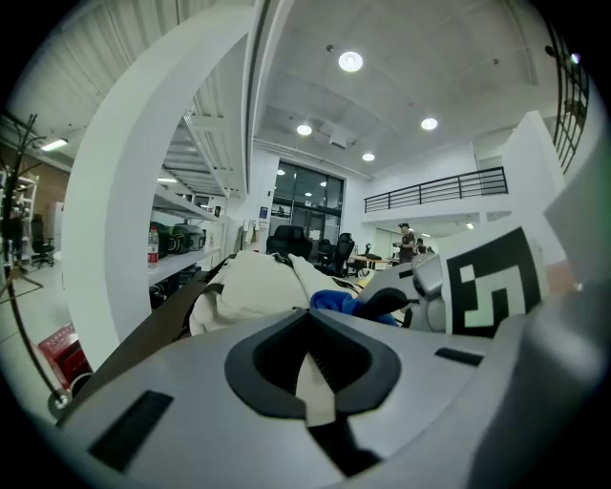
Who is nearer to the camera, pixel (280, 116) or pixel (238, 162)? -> Pixel (238, 162).
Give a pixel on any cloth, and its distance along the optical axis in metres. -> (334, 303), 0.16 metres
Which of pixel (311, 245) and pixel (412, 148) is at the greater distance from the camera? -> Pixel (412, 148).
